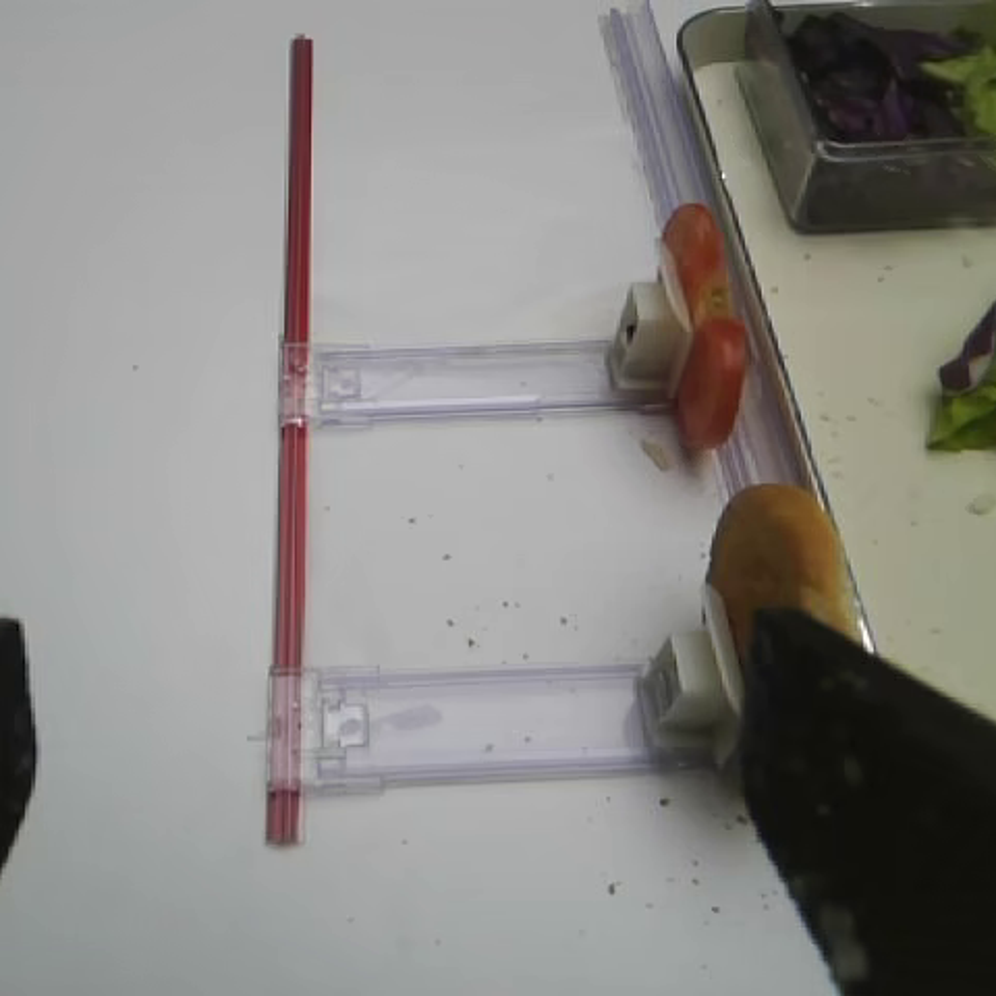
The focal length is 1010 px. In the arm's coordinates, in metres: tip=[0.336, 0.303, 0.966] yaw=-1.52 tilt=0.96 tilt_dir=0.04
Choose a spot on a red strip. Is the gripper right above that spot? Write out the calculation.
Red strip: at (289, 613)
Where the gripper would land: (376, 945)
Error right in the image ≈ -0.030 m
Error up in the image ≈ 0.104 m
Image right, in the arm's axes = (cos(yaw), sin(yaw)) = (cos(-1.52), sin(-1.52)) = (0.051, -0.999)
Image up, in the arm's axes = (-sin(yaw), cos(yaw)) = (0.999, 0.051)
Move = error right × image right + error up × image up = -0.030 × (0.051, -0.999) + 0.104 × (0.999, 0.051) = (0.102, 0.035) m
New position = tip + move = (0.336, 0.303) + (0.102, 0.035) = (0.438, 0.338) m
Length of the move = √(0.102² + 0.035²) = 0.108 m
Lined up (within 0.02 m)? 0.108 ≥ 0.02, so no
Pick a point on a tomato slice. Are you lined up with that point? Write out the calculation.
Tomato slice: at (708, 389)
Where the gripper would land: (376, 945)
Error right in the image ≈ 0.113 m
Error up in the image ≈ 0.162 m
Image right, in the arm's axes = (cos(yaw), sin(yaw)) = (cos(-1.52), sin(-1.52)) = (0.051, -0.999)
Image up, in the arm's axes = (-sin(yaw), cos(yaw)) = (0.999, 0.051)
Move = error right × image right + error up × image up = 0.113 × (0.051, -0.999) + 0.162 × (0.999, 0.051) = (0.168, -0.105) m
New position = tip + move = (0.336, 0.303) + (0.168, -0.105) = (0.504, 0.198) m
Length of the move = √(0.168² + (-0.105)²) = 0.198 m
Lined up (within 0.02 m)? 0.198 ≥ 0.02, so no
